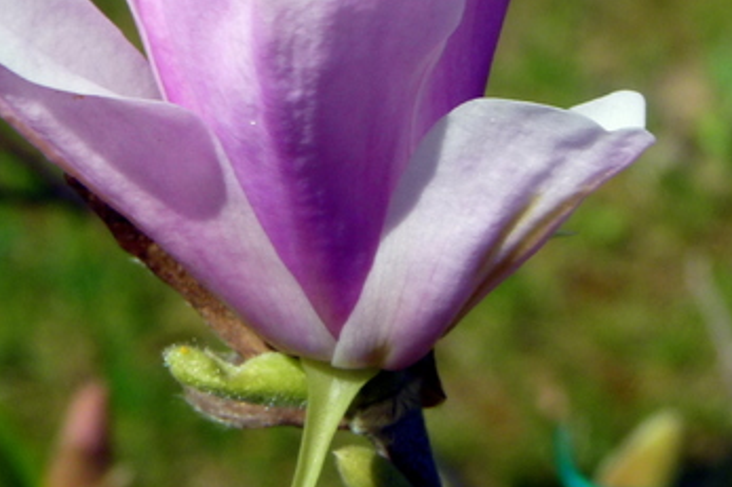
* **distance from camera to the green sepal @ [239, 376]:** 0.28 m
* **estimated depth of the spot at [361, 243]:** 0.27 m
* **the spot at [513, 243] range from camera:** 0.27 m
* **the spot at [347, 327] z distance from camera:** 0.27 m
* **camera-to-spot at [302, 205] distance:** 0.27 m
